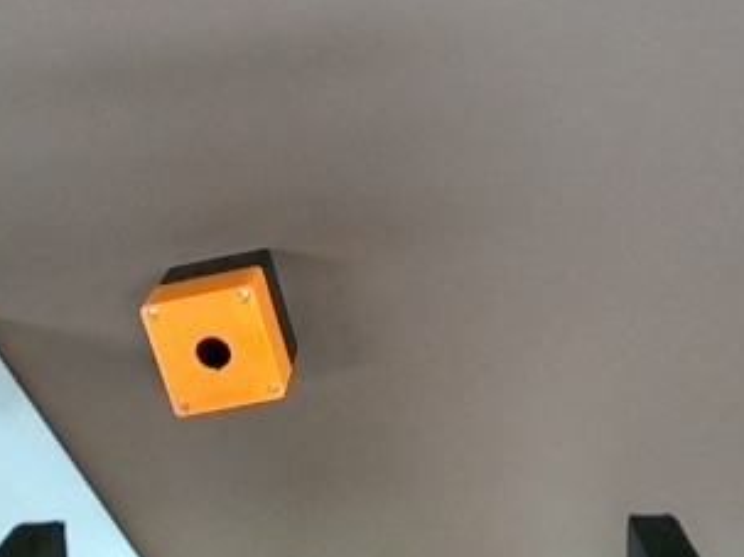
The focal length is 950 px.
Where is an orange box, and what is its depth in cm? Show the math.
Pixel: (217, 320)
Opposite edges: (204, 261), (233, 405)
Apparent size = sqrt((233 - 204)^2 + (405 - 261)^2) = 147 px
Real size ≈ 9.5 cm
Depth = focal length * real size / apparent size = 950 * 9.5 / 147 = 61.4 cm
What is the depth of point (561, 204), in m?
0.609
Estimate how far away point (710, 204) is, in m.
0.605
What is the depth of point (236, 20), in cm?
58.0
